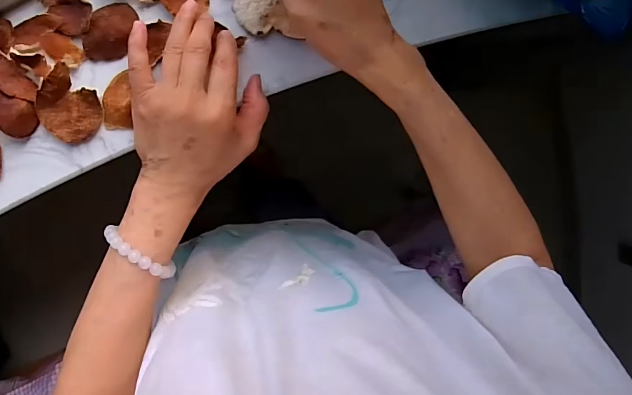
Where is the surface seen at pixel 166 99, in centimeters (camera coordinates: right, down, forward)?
(-9.9, -6.8, 28.0)

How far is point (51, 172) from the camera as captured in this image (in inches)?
11.74

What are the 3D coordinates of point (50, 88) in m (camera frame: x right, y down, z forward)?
(-0.191, -0.087, 0.274)

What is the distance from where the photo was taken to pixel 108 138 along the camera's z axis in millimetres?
311

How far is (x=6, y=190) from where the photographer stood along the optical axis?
0.939 feet

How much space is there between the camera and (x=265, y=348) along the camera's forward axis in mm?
258

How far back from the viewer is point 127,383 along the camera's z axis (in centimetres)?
28.2

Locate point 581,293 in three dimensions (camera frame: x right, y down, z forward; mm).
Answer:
(1312, 419, 1815)

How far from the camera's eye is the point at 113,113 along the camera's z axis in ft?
0.992

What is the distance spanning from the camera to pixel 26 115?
0.895 feet

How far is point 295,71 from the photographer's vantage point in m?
0.354

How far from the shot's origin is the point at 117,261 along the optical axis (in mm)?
301
